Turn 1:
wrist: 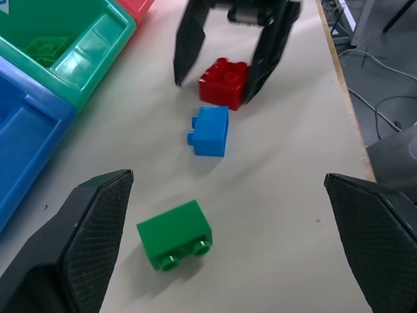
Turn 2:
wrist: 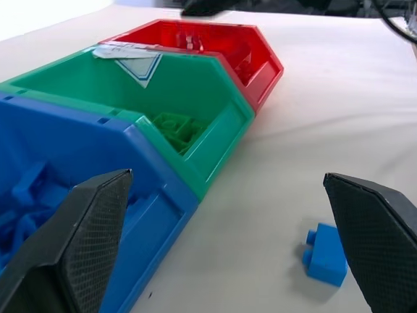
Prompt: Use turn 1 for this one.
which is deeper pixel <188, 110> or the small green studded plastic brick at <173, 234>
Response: My answer is pixel <188, 110>.

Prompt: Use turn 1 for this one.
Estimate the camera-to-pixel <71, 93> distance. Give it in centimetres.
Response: Looks like 18.5 cm.

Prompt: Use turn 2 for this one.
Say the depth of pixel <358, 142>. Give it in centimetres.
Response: Close to 27.8 cm.

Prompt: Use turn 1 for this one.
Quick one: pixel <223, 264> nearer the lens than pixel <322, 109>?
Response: yep

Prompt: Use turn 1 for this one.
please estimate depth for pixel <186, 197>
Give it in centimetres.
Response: It's 16.5 cm away.

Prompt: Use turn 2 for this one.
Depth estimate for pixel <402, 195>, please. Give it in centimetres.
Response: About 7.5 cm from the camera.

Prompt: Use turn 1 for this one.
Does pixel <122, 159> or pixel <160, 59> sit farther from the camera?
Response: Pixel <160, 59>.

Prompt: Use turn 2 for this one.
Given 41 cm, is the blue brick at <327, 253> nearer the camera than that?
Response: yep

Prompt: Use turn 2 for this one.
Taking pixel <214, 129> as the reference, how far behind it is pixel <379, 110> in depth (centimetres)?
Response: Depth difference is 9.8 cm.

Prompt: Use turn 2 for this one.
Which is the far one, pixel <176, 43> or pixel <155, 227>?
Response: My answer is pixel <176, 43>.

